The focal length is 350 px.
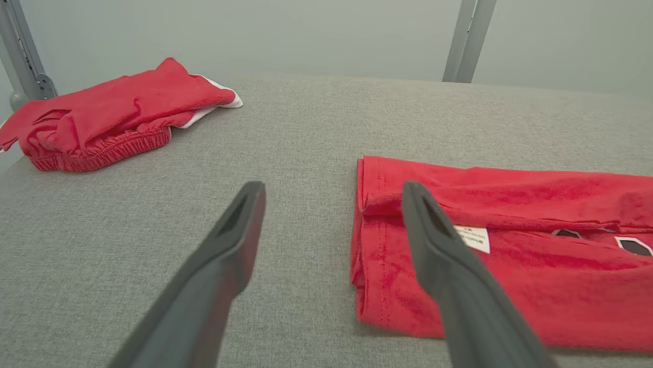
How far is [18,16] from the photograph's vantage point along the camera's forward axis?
698mm

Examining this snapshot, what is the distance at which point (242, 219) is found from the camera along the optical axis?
8.8 centimetres

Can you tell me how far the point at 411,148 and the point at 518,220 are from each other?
124 mm

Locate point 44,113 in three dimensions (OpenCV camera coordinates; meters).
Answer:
(-0.293, -0.073, 0.341)

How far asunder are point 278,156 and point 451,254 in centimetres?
25.2

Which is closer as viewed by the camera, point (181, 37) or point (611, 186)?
point (611, 186)

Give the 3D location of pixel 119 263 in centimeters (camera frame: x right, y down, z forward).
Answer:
(-13.6, 5.2, 22.4)

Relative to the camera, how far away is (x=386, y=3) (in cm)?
73.1

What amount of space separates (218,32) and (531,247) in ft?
2.48

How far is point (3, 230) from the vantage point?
243 mm

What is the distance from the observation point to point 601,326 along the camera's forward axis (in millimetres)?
202

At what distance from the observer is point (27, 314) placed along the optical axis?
196mm

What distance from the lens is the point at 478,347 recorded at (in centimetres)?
6.4

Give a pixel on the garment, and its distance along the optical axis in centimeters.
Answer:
(537,297), 21.0 centimeters

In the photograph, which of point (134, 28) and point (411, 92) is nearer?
point (411, 92)

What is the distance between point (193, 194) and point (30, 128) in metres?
0.16

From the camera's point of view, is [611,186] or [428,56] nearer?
[611,186]

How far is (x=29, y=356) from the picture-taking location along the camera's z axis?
18.2 centimetres
